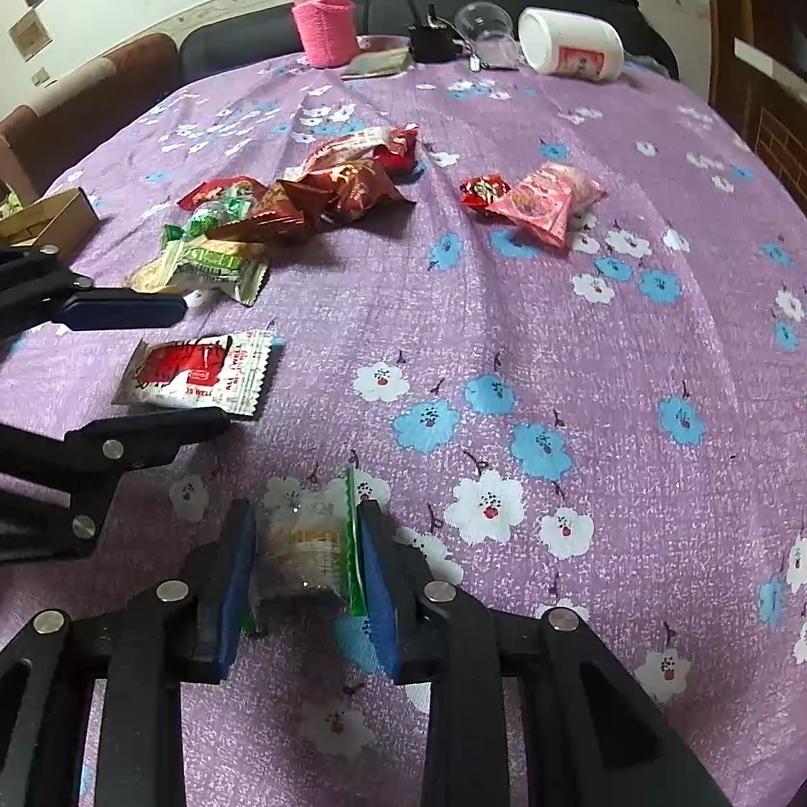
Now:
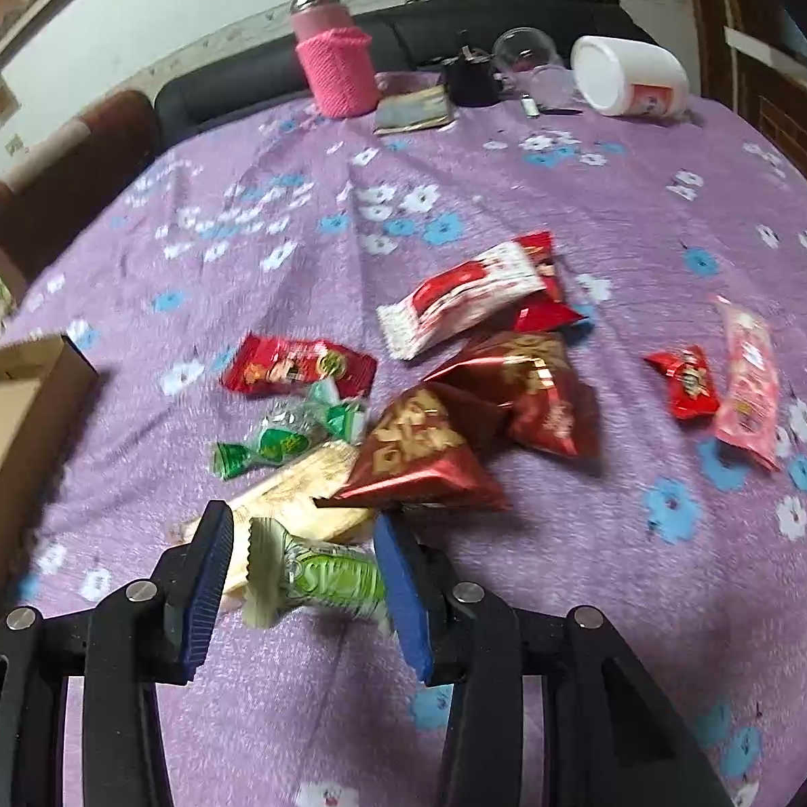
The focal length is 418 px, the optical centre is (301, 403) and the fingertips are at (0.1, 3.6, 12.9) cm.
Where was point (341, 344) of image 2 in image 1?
[254, 179]
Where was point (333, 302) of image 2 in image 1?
[262, 168]
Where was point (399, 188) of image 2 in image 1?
[332, 107]
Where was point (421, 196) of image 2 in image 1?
[344, 111]
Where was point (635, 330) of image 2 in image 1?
[463, 177]
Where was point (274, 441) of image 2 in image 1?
[198, 223]
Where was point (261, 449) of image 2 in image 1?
[191, 229]
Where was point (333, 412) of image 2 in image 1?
[232, 202]
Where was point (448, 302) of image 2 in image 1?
[321, 154]
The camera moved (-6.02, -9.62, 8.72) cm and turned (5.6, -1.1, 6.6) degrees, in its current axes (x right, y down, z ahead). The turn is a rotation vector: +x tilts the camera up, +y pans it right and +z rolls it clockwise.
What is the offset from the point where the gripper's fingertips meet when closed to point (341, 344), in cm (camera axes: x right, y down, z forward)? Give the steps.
Same point in image 1: (254, 179)
Lens distortion: too large to triangulate
Estimated depth ~ 17.7 cm
Right of the camera = (x - centre x) * depth / focal length = (341 - 301) * 17.7 / 418 = 1.7 cm
Down from the camera = (y - centre y) * depth / focal length = (344 - 403) * 17.7 / 418 = -2.5 cm
Offset = (right, down, depth) - fingertips = (1.7, -2.5, 17.7) - (0.1, 3.6, 12.9) = (1.6, -6.1, 4.8) cm
Would the fingertips close on that exact spot? no
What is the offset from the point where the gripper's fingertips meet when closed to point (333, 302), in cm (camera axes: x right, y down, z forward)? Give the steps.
Same point in image 1: (262, 168)
Lens distortion: too large to triangulate
Estimated depth ~ 21.1 cm
Right of the camera = (x - centre x) * depth / focal length = (333 - 301) * 21.1 / 418 = 1.6 cm
Down from the camera = (y - centre y) * depth / focal length = (302 - 403) * 21.1 / 418 = -5.1 cm
Offset = (right, down, depth) - fingertips = (1.6, -5.1, 21.1) - (0.1, 3.6, 12.9) = (1.5, -8.7, 8.2) cm
Would the fingertips close on that exact spot? no
